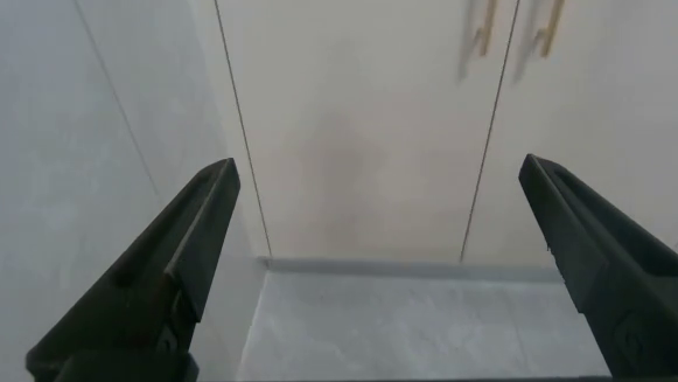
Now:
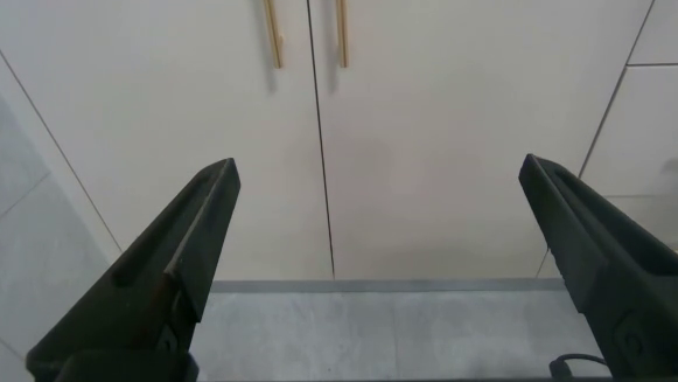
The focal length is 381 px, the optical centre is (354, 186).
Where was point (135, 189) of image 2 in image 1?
[302, 167]
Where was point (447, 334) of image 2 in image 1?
[562, 318]
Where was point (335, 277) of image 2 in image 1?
[459, 260]
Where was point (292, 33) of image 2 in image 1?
[496, 24]
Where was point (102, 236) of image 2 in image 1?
[252, 213]
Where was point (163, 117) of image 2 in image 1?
[352, 98]
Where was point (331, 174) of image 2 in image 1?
[489, 159]
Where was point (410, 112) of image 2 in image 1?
[579, 102]
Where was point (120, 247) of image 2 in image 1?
[266, 224]
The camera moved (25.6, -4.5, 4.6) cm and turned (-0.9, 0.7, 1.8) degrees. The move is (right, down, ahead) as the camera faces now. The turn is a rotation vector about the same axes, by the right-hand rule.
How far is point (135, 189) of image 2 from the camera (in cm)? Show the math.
In image 1: (302, 167)
Lens distortion: small
Without the rotation = (302, 167) rotated by (0.9, -0.7, -1.8) degrees = (297, 163)
Shift in x = 297 − 135 = 162 px
Pixels from centre = 297 − 354 = -57 px
Depth = (focal length × move right − pixels from centre × move ahead) / shift = (381 × 25.6 − (-57) × 4.6) / 162 = (9753.6 − (-262.2)) / 162 = 10015.8 / 162 = 61.8 cm
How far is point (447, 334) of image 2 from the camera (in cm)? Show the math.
In image 1: (562, 318)
Lens distortion: small
Without the rotation = (562, 318) rotated by (0.9, -0.7, -1.8) degrees = (559, 304)
Shift in x = 559 − 447 = 112 px
Pixels from centre = 559 − 354 = 205 px
Depth = (focal length × move right − pixels from centre × move ahead) / shift = (381 × 25.6 − 205 × 4.6) / 112 = (9753.6 − 943) / 112 = 8810.6 / 112 = 78.7 cm
